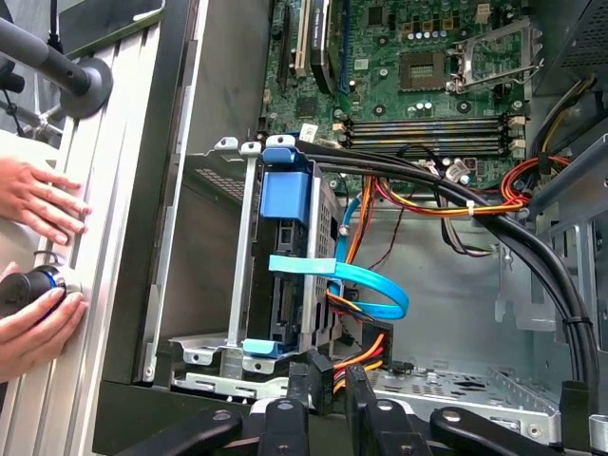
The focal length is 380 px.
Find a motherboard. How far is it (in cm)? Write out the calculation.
Position in the image: (383, 76)
Edges: (266, 77), (524, 96)
Size in pixels = √((524 - 266)² + (96 - 77)²) = 259 px
Physical size ≈ 24.5 cm
Depth = focal length × physical size / size in pixels = 380 × 24.5 / 259 = 35.9 cm
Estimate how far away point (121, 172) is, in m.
0.441
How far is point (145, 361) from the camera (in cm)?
19.9
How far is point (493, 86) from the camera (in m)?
0.328
